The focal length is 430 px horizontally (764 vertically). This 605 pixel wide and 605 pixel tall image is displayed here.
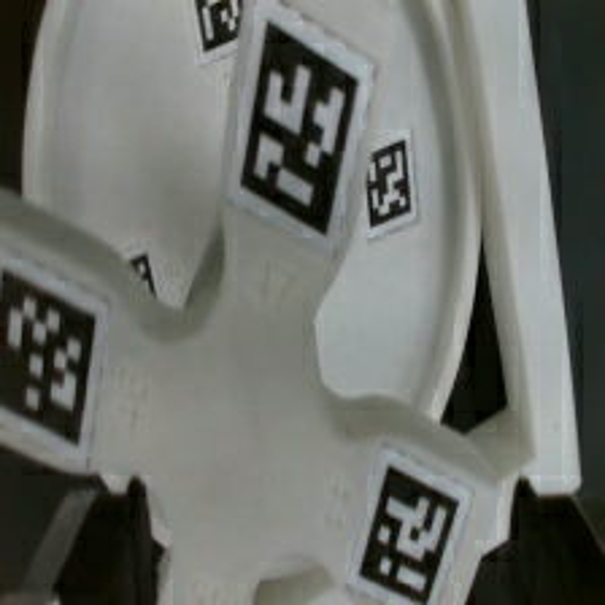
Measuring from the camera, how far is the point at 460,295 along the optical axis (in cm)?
20.2

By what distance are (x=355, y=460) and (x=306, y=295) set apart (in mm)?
27

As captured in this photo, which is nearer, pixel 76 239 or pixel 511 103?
pixel 76 239

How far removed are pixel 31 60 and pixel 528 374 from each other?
234 mm

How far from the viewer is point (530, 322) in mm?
190

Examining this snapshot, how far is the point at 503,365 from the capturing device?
8.82 inches

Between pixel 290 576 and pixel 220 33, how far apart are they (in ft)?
0.51

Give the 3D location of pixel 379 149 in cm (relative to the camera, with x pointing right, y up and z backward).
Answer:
(3.4, 3.9, -19.8)

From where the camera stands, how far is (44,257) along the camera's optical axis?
92 mm

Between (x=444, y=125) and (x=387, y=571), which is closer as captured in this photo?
(x=387, y=571)

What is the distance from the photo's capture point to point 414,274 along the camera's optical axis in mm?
210

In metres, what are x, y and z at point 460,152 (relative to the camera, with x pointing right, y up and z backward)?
(0.069, 0.036, -0.191)

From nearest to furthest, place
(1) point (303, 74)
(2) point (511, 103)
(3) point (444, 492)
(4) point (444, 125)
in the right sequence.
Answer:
(1) point (303, 74), (3) point (444, 492), (2) point (511, 103), (4) point (444, 125)

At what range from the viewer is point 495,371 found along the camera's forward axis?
0.744 ft

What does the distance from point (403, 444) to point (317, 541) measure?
0.03 metres

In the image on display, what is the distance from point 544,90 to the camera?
200 millimetres

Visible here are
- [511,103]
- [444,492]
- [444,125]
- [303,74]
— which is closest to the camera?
[303,74]

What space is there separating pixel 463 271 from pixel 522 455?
0.199 feet

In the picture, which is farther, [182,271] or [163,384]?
[182,271]

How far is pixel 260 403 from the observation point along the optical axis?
0.10 metres

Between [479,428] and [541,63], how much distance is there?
107 millimetres

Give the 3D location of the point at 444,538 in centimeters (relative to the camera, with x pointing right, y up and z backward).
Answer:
(3.5, -3.5, -10.9)

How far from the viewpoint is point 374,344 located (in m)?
0.22
